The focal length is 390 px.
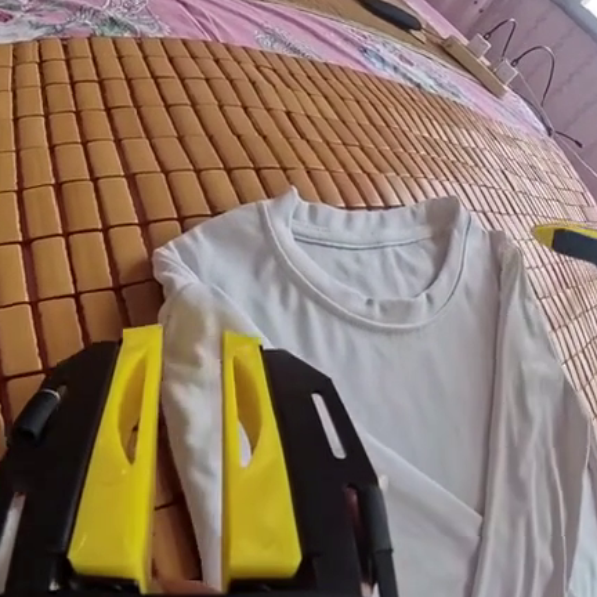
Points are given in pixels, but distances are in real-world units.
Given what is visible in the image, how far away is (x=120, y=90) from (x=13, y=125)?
0.333 ft

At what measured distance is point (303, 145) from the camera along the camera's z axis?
358 millimetres

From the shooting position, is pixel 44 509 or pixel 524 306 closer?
pixel 44 509

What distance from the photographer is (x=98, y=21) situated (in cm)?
33.5

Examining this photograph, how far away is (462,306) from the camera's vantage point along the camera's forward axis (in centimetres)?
35.7

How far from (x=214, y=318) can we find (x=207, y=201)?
4.13 inches

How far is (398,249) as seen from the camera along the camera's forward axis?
346 mm

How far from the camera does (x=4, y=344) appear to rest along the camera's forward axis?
0.16 m

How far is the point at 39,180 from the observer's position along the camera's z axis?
21.4 cm

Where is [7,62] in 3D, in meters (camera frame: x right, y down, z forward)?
(-0.246, -0.227, 0.250)

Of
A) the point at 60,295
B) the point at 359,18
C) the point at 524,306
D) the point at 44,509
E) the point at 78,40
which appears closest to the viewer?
the point at 44,509

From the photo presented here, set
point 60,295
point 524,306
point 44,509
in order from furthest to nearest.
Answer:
1. point 524,306
2. point 60,295
3. point 44,509

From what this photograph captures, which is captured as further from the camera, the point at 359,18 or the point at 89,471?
the point at 359,18

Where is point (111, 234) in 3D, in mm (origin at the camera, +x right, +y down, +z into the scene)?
(-115, -42, 222)

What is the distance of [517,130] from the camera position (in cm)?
83.5

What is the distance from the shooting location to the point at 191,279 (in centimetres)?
21.6

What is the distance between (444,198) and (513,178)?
1.085 feet

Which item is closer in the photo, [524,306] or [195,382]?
[195,382]

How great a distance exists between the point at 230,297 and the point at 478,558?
0.27 meters

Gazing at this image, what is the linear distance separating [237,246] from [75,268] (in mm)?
103

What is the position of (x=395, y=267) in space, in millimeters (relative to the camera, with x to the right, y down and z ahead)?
(83, -26, 333)

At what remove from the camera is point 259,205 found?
0.27 meters

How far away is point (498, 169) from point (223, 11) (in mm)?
482
